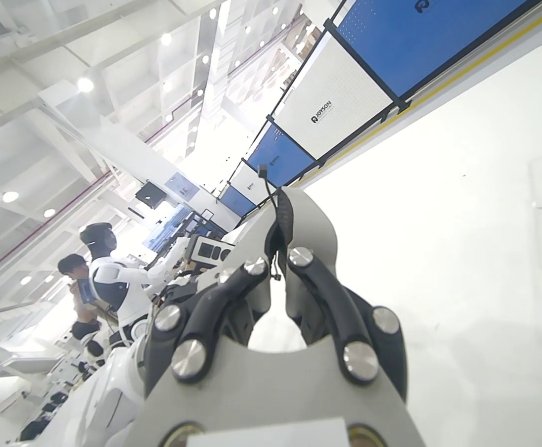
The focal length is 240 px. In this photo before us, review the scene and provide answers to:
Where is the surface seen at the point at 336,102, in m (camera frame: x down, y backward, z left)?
(-1.305, -2.252, -0.713)

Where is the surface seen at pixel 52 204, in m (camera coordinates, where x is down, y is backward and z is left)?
(-0.432, -4.894, 4.581)

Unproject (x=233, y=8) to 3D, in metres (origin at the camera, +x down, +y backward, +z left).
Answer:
(-4.931, -4.757, 0.829)

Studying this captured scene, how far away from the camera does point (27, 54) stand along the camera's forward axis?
3.363 meters

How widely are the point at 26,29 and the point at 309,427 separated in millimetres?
5522

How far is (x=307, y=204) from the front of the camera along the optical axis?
109mm

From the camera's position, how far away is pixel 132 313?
1561 millimetres

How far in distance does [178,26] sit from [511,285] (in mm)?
5932

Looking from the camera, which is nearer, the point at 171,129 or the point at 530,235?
the point at 530,235

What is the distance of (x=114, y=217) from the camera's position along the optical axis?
18.264 feet

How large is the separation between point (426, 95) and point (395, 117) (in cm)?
27.4

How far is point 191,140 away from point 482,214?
264.75 inches

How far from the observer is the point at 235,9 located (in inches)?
188.90

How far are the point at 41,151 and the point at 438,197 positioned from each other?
5930mm

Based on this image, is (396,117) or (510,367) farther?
(396,117)

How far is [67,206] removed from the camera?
16.382 feet

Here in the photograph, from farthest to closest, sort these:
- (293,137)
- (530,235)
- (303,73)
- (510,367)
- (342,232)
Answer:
(293,137) → (303,73) → (342,232) → (530,235) → (510,367)

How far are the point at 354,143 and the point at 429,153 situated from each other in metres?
2.339

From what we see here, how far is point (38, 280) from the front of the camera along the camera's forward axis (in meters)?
5.102

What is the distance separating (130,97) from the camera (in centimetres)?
453.1

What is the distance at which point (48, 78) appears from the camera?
357.7cm

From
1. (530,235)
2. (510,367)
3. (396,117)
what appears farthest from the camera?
(396,117)

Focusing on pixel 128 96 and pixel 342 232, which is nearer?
pixel 342 232
